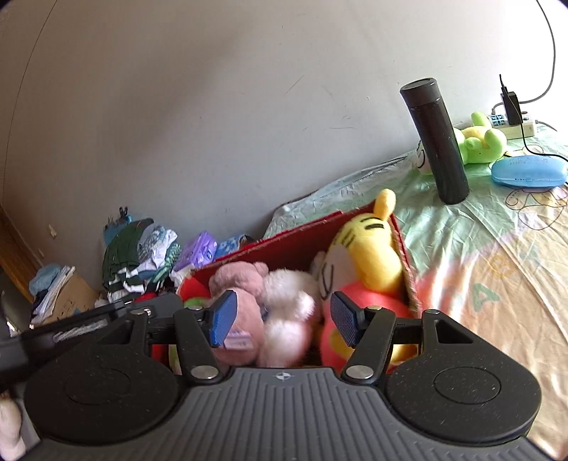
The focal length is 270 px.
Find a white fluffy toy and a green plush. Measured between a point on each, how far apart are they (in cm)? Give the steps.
White fluffy toy: pixel (293, 307), depth: about 20.3 cm
Green plush: pixel (482, 143), depth: about 35.9 cm
Difference in the image plane: about 41.1 cm
Depth difference = 35.9 - 20.3 = 15.6 cm
Straight-line distance = sqrt(difference in the image plane^2 + depth difference^2) = sqrt(41.1^2 + 15.6^2) = 44.0 cm
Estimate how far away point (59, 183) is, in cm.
93.1
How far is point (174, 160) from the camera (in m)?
0.750
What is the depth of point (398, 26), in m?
0.418
